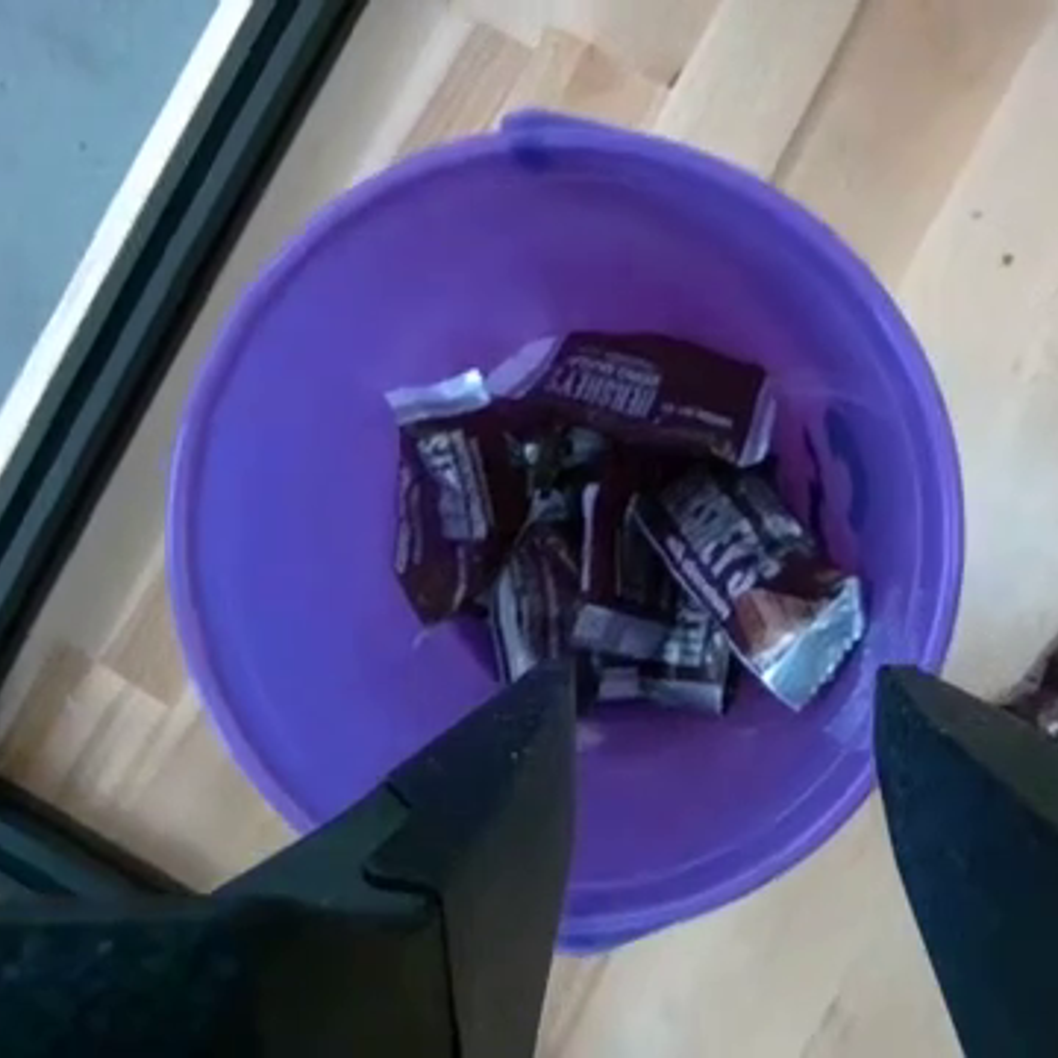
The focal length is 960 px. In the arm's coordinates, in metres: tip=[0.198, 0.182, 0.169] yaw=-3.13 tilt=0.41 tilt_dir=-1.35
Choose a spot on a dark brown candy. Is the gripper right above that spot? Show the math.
Dark brown candy: at (724, 530)
Where the gripper would land: (732, 646)
Offset right in the image ~ -0.002 m
Offset up in the image ~ 0.027 m
Image right, in the arm's axes = (cos(yaw), sin(yaw)) = (cos(-3.13), sin(-3.13)) = (-1.000, -0.012)
Image up, in the arm's axes = (-sin(yaw), cos(yaw)) = (0.012, -1.000)
Move = offset right * image right + offset up * image up = -0.002 * (-1.000, -0.012) + 0.027 * (0.012, -1.000) = (0.002, -0.027) m
Goal = tip + move = (0.198, 0.182) + (0.002, -0.027) = (0.200, 0.155) m
Length of the move = sqrt(0.002**2 + (-0.027)**2) = 0.027 m
Lined up (within 0.02 m)? 0.027 >= 0.02, so no
